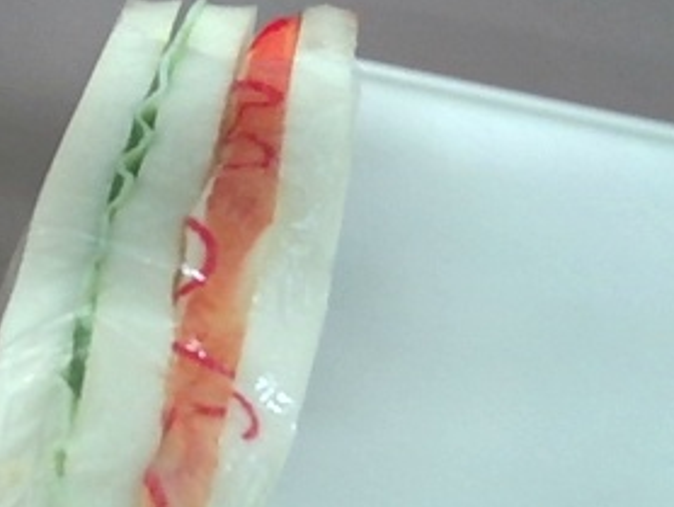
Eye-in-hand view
Can you tell me whether point (x=141, y=137) or the sandwich at (x=173, y=355) is closer to the camera? The sandwich at (x=173, y=355).
Tell me if point (x=410, y=289) is beyond 0.15 m from the camera. Yes.
How much distance lies between the sandwich at (x=173, y=355) and point (x=10, y=457), point to point? Roughly is fine. 0.03 m.
Distance between point (x=583, y=115) and point (x=158, y=367) please
Roughly is fine. 0.23 m.
What's the range from the camera to point (x=478, y=185)? Roughly is fine. 0.34 m.
